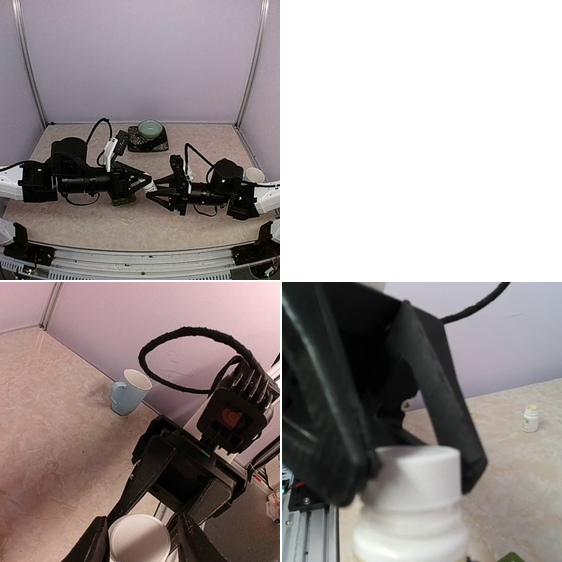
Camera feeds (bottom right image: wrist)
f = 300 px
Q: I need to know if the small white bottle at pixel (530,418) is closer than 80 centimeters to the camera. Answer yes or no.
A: Yes
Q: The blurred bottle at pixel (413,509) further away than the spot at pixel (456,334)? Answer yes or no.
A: No
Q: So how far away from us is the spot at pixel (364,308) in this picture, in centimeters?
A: 11.7 centimeters
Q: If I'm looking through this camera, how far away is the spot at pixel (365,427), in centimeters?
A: 6.5 centimeters
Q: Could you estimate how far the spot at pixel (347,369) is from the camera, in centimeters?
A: 7.2 centimeters
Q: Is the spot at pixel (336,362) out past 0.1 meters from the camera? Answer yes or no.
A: No
